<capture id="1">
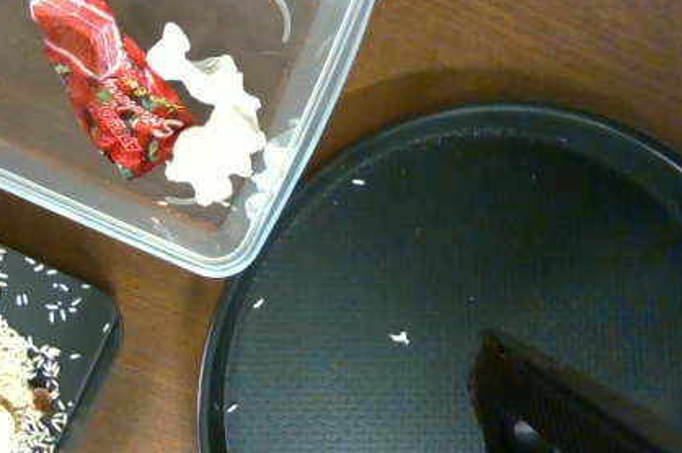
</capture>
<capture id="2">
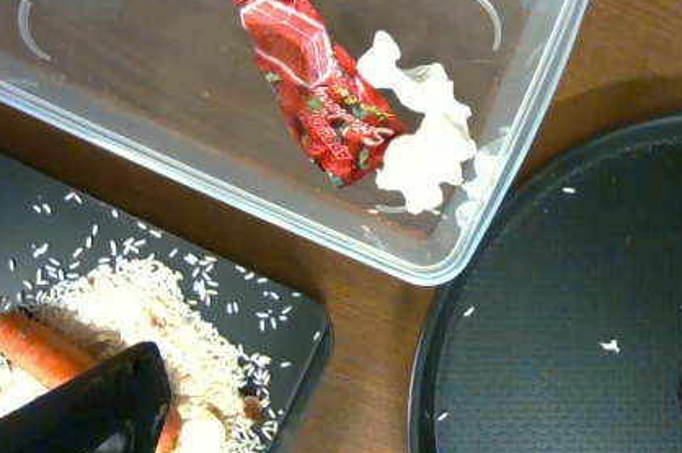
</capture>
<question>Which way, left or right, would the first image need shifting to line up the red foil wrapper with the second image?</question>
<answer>Right</answer>
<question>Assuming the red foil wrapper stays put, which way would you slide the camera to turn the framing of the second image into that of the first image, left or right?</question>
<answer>Right</answer>
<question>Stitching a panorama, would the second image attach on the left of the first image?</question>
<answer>Yes</answer>
